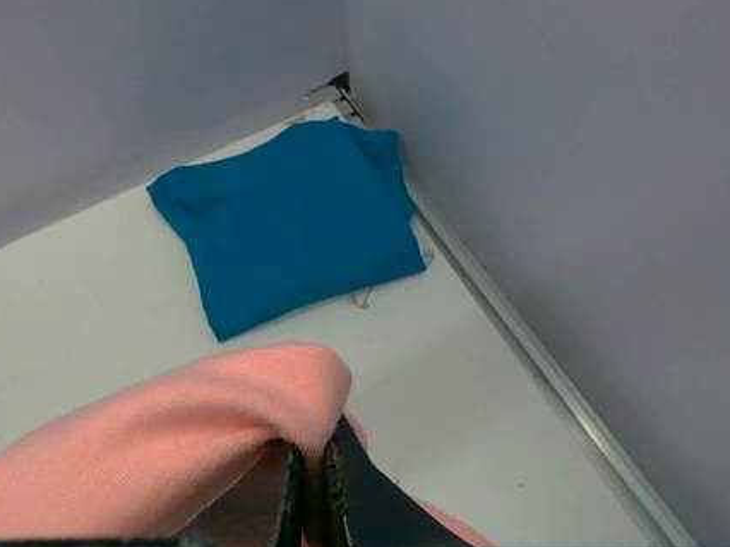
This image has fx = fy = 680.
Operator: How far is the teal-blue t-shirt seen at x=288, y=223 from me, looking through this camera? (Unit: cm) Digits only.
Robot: 67.9
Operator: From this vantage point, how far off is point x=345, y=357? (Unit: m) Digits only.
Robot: 0.631
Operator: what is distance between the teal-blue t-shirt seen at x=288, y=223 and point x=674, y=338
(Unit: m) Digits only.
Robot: 0.365
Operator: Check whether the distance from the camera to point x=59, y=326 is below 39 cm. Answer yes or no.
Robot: No.
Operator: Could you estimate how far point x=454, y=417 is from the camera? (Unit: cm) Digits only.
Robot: 59.4
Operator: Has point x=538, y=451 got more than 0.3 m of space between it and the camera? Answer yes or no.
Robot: Yes.
